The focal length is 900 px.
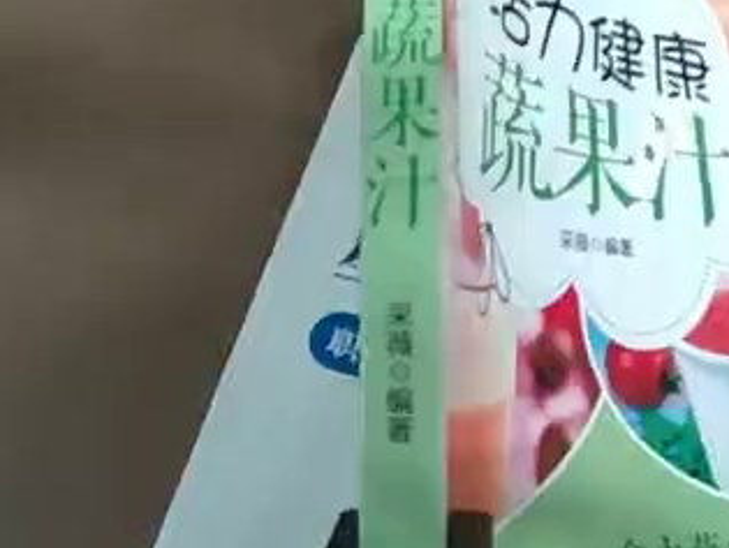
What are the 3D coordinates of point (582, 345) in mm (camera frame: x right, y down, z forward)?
(48, 16, 194)

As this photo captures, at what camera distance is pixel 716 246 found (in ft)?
0.69

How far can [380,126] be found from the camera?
5.24 inches

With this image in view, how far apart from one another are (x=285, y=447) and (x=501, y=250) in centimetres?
8.5

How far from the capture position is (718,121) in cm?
22.3

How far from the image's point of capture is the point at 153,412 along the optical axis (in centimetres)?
27.8

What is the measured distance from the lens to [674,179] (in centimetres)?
21.3

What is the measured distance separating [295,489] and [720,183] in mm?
131

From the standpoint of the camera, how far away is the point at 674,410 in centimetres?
19.9

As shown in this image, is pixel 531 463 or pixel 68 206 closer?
pixel 531 463

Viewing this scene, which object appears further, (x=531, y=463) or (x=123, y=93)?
(x=123, y=93)

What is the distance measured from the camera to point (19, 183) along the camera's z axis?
0.31 metres

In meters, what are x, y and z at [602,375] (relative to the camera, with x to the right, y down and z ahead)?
(0.053, 0.023, 0.196)

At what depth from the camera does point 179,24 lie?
0.33 meters

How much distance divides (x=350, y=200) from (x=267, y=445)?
0.07 metres

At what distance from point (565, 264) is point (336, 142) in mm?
93
